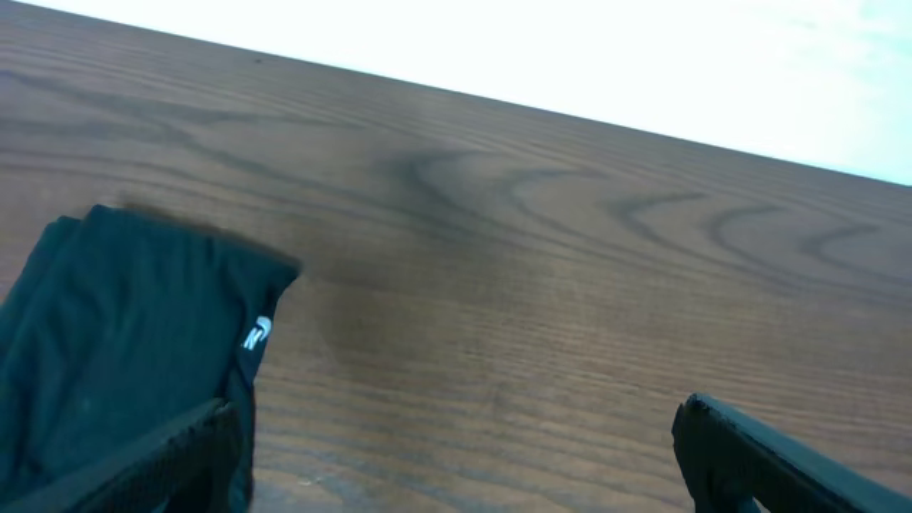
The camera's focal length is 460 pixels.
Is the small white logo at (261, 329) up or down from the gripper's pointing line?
Down
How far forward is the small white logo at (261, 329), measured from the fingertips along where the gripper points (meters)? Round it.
About 0.18 m
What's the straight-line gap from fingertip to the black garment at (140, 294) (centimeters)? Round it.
About 29 cm
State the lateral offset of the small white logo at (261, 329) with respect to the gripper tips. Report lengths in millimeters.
Left: 131 mm
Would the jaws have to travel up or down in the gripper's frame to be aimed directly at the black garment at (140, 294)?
Down
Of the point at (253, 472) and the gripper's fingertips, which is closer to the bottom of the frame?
The point at (253, 472)
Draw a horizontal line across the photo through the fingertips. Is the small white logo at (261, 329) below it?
No
